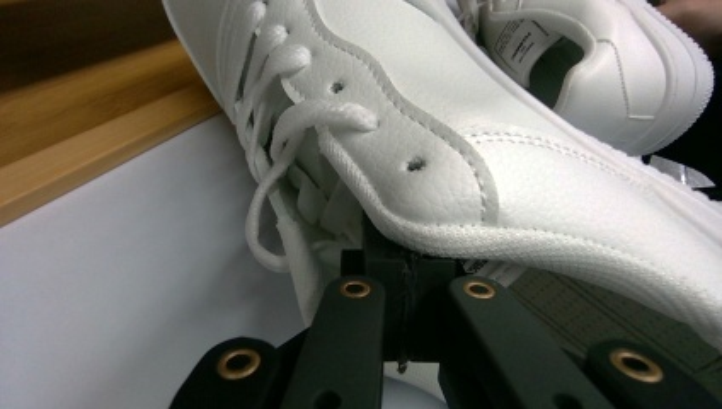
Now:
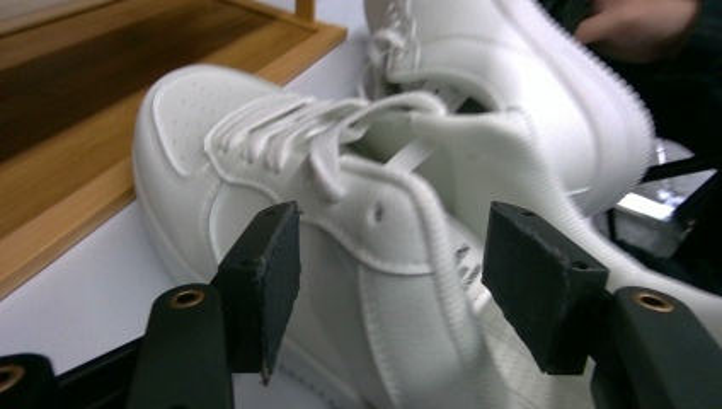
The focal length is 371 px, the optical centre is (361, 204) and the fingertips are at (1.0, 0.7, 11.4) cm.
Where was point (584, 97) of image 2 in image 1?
[661, 42]
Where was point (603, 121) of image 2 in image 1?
[675, 60]
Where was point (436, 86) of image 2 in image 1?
[527, 31]
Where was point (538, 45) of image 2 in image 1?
[622, 1]
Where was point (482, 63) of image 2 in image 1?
[580, 7]
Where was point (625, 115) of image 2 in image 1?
[695, 59]
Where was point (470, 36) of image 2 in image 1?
out of view
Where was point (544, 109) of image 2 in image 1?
[627, 45]
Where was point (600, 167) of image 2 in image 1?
[666, 100]
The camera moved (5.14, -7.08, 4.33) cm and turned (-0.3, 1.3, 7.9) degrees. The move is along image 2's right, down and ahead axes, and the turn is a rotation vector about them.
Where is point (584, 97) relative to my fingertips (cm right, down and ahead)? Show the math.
In image 1: (661, 42)
Lens distortion: small
With the camera's turn undone = (661, 42) rotated by (0.3, -1.3, -7.9) degrees = (623, 4)
Parallax in y = 4 - 97 = -93 px
Pixels from centre = 4 - 204 = -200 px
Depth = (focal length * move down - pixels from centre * move ahead) / parallax = (371 * (-7.08) - (-200) * 4.33) / (-93) = (-2626.68 - (-866)) / (-93) = -1760.68 / (-93) = 18.9 cm
Right of the camera = (x - centre x) * depth / focal length = (584 - 361) * 18.9 / 371 = 11.4 cm
Down from the camera = (y - centre y) * depth / focal length = (97 - 204) * 18.9 / 371 = -5.5 cm
From the fingertips = (right, down, depth) - fingertips = (11.4, -5.5, 18.9) - (1.0, 0.7, 11.4) = (10.4, -6.2, 7.5) cm
Would closing now pinch that exact spot? no
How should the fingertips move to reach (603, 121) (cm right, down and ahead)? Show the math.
In image 1: (675, 60)
Lens distortion: small
With the camera's turn undone = (675, 60) rotated by (0.3, -1.3, -7.9) degrees = (639, 20)
Parallax in y = 20 - 121 = -101 px
Pixels from centre = 20 - 204 = -184 px
Depth = (focal length * move down - pixels from centre * move ahead) / parallax = (371 * (-7.08) - (-184) * 4.33) / (-101) = (-2626.68 - (-796.72)) / (-101) = -1829.96 / (-101) = 18.1 cm
Right of the camera ~ 12.0 cm
Down from the camera ~ -4.1 cm
From the fingertips = (right, down, depth) - fingertips = (12.0, -4.1, 18.1) - (1.0, 0.7, 11.4) = (11.0, -4.8, 6.7) cm
Would closing now pinch that exact spot? no
